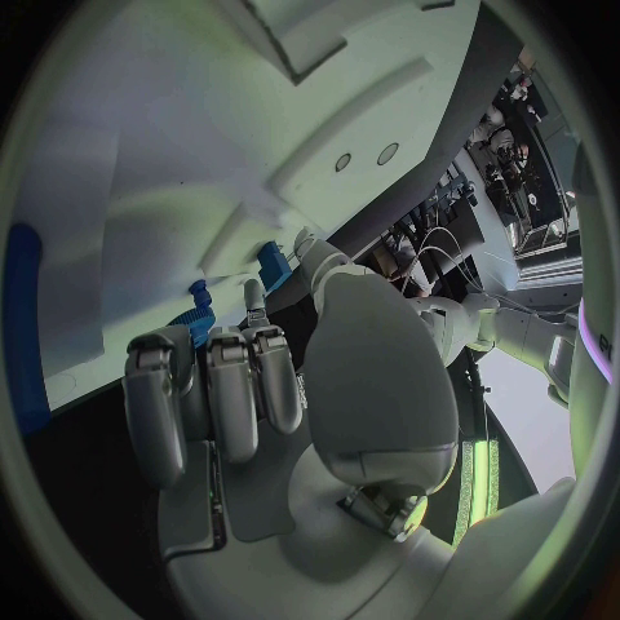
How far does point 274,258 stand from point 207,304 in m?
0.06

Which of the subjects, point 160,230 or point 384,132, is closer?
point 160,230

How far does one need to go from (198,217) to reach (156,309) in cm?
7.7

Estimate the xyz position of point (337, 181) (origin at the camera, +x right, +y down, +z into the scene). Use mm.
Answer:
(23, -73, 111)

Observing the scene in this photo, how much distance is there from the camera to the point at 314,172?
89 mm

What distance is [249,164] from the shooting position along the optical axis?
0.07 metres

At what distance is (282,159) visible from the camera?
0.08m

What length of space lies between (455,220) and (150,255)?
153.5cm

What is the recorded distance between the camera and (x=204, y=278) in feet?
0.40

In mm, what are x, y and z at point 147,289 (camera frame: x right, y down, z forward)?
(-97, -10, 82)

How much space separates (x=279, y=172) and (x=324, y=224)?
9.2 cm

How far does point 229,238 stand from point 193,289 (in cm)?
5.3

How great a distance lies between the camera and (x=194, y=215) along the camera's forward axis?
0.227ft

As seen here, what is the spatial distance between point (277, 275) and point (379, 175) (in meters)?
0.12

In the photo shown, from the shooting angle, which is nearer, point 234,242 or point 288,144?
point 288,144

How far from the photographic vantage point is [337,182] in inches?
4.42

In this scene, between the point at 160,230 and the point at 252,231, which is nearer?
the point at 160,230

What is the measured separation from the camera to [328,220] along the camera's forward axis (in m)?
0.16

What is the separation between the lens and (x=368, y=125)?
72mm

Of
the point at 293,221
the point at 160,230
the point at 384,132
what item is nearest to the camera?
the point at 160,230

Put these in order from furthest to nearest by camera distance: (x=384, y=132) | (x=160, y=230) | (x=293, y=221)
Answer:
(x=293, y=221) > (x=384, y=132) > (x=160, y=230)

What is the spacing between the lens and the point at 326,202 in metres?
0.13

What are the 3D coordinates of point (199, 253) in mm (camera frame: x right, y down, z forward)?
(-66, -28, 95)
